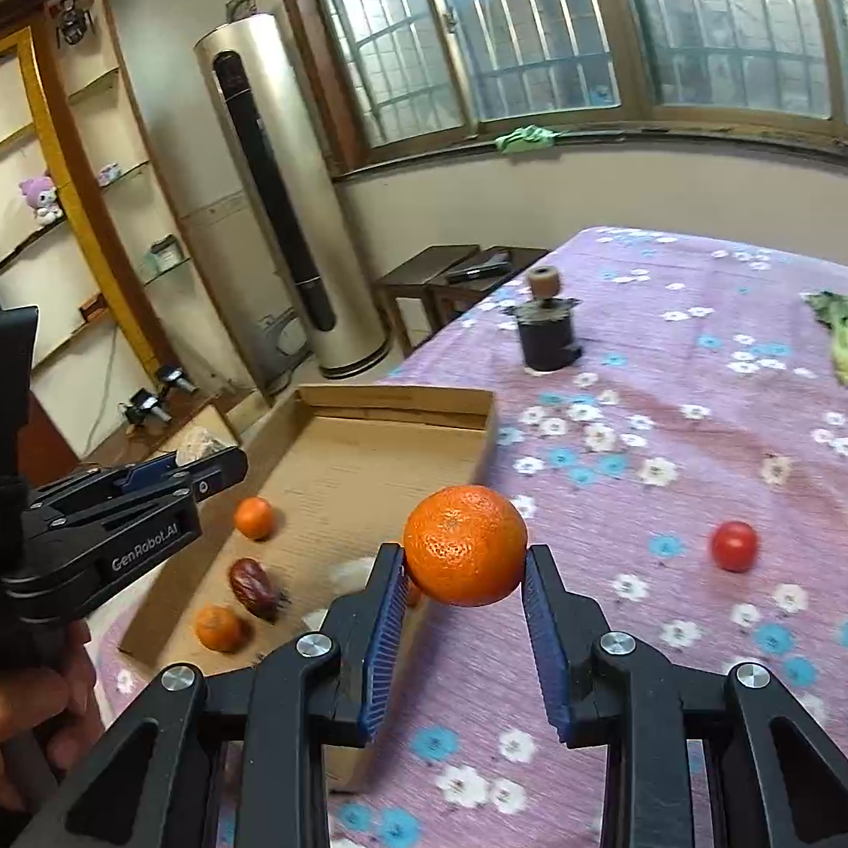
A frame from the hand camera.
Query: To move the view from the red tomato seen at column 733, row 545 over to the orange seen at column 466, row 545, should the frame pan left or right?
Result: Left.
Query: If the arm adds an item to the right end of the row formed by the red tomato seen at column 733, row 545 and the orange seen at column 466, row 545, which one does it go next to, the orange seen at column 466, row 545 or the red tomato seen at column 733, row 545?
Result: The red tomato.
